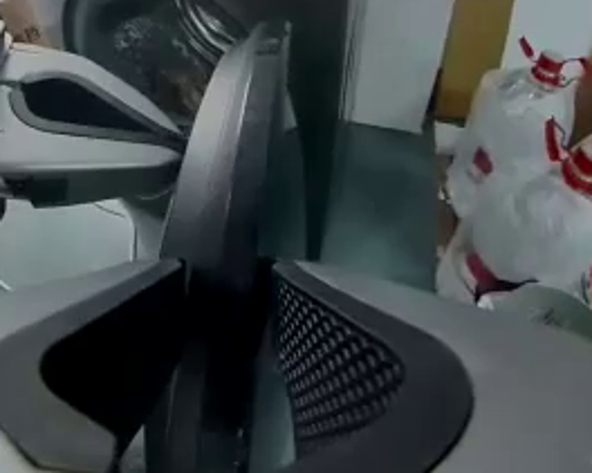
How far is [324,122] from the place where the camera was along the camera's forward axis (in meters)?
0.480

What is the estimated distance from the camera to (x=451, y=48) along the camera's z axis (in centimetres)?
91.8

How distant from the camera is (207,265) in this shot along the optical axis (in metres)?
0.121

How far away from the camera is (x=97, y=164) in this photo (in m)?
0.126

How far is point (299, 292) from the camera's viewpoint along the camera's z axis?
0.363 feet

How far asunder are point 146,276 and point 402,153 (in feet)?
3.488

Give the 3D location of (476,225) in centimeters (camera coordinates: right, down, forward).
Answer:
(37.3, -0.4, 70.3)

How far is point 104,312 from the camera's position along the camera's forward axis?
78mm

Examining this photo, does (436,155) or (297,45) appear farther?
(436,155)

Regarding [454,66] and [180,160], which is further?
[454,66]

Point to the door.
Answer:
(236,187)

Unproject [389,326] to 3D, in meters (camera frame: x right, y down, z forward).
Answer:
(0.022, 0.022, 0.085)

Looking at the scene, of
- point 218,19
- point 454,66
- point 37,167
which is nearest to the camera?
point 37,167

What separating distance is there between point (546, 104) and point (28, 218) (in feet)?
4.698

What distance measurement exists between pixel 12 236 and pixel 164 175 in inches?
40.06

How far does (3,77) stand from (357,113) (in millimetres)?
1061

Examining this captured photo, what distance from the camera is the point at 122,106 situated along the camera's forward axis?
158mm

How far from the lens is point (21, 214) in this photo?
864 mm
